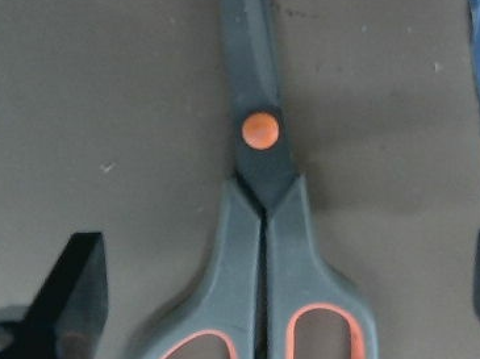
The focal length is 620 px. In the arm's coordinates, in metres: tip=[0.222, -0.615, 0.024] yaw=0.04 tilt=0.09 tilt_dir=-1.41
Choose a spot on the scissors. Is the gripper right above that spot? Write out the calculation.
Scissors: pixel (266, 217)
Spot straight below the gripper: (287, 217)
Error right in the picture ≈ -0.006 m
Error up in the picture ≈ -0.002 m
Picture right, in the arm's axes = (cos(yaw), sin(yaw)) = (cos(0.04), sin(0.04)) = (0.999, 0.040)
Picture up, in the arm's axes = (-sin(yaw), cos(yaw)) = (-0.040, 0.999)
Move = error right × picture right + error up × picture up = -0.006 × (0.999, 0.040) + (-0.002) × (-0.040, 0.999) = (-0.006, -0.002) m
Goal = tip + move = (0.222, -0.615) + (-0.006, -0.002) = (0.216, -0.617) m
Length of the move = √((-0.006)² + (-0.002)²) = 0.006 m
Lined up (within 0.02 m)? 0.006 < 0.02, so yes
